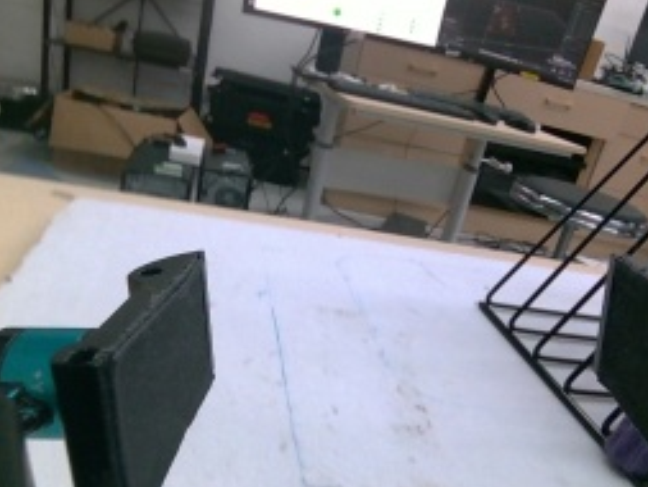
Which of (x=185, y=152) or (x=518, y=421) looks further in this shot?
(x=185, y=152)

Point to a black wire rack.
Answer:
(577, 311)

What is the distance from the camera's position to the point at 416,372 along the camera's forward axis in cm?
27.6

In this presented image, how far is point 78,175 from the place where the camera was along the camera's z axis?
2.400 metres

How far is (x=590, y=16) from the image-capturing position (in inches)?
72.58

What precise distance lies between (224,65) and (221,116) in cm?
42.2

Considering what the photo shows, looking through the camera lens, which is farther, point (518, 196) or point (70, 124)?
point (70, 124)

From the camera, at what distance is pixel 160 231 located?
1.231ft

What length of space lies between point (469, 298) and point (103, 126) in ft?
7.636

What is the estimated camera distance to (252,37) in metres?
3.070

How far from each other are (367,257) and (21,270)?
0.728ft

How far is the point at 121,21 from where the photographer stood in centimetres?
305.7

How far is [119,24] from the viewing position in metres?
3.050

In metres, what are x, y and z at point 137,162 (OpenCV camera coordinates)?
(-0.502, -0.216, 1.533)

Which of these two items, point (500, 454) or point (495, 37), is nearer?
point (500, 454)

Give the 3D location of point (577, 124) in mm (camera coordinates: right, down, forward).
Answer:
(1240, -581, 2667)

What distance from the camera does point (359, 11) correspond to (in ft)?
5.540

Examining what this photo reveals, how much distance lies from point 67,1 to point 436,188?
222.0cm
